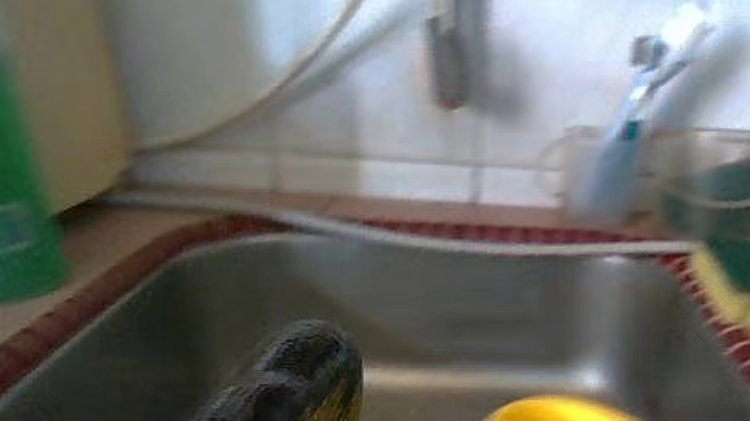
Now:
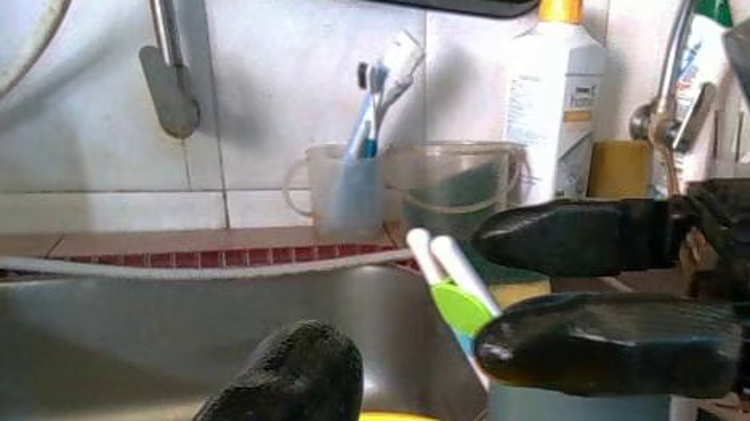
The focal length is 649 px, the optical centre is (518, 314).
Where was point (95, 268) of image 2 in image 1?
[358, 229]
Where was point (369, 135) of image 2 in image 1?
[634, 116]
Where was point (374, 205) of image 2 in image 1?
[626, 192]
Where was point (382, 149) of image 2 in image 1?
[645, 133]
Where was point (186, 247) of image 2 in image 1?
[438, 218]
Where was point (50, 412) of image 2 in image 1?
hidden
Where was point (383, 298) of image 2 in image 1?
[623, 292]
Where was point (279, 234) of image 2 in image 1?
[526, 214]
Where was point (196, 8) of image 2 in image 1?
out of view
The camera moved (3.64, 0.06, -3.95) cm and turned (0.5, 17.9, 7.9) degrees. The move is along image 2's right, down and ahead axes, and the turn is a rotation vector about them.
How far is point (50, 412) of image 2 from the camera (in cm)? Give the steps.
In image 1: hidden, so can't triangulate
Depth by eye ≈ 52.3 cm
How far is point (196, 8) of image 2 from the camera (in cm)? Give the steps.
In image 1: out of view, so can't triangulate
Depth by eye ≈ 53.0 cm
